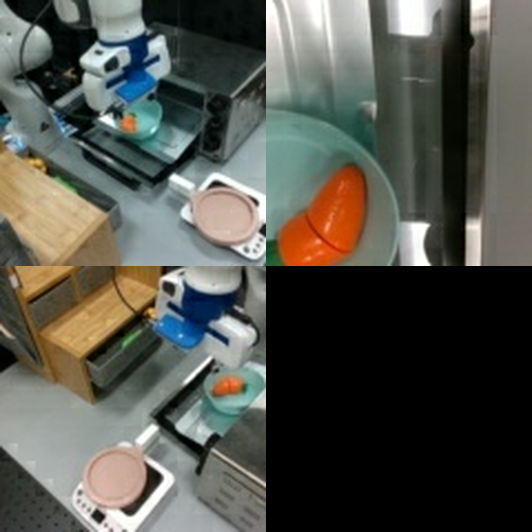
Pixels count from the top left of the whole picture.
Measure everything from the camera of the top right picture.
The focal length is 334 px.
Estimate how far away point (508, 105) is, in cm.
24.0
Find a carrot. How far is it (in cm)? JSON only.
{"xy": [329, 218], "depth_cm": 19.2}
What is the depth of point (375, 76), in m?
0.201
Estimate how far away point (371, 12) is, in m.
0.200
